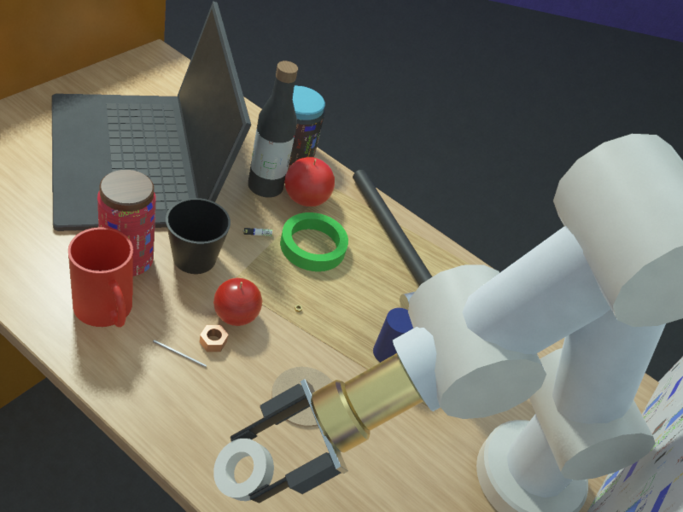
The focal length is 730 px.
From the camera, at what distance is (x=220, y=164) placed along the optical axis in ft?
3.481

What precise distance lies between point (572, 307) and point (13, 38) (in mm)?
994

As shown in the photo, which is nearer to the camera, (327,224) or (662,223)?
(662,223)

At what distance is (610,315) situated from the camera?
24.24 inches

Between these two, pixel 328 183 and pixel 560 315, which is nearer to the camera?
pixel 560 315

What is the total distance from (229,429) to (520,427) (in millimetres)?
376

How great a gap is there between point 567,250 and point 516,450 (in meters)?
0.385

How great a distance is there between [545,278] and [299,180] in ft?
1.984

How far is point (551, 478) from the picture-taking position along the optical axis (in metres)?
0.855

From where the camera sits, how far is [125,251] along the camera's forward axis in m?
0.944

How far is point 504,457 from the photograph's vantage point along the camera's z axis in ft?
3.000

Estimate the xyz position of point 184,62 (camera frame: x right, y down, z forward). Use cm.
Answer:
(-30.2, -37.3, 140.2)

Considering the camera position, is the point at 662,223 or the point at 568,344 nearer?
the point at 662,223

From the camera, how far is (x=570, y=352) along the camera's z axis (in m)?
0.702

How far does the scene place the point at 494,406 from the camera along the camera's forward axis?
0.719 meters

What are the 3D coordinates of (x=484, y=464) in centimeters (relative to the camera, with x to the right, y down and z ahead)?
(17.8, 26.0, 90.7)

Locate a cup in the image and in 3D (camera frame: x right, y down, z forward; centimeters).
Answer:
(196, 227), at (-21.4, -4.2, 107.4)

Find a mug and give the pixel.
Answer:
(105, 285)

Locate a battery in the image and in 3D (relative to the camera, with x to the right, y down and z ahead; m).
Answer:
[257, 231], at (-0.130, -0.038, 1.125)

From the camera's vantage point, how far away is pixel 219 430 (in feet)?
2.937
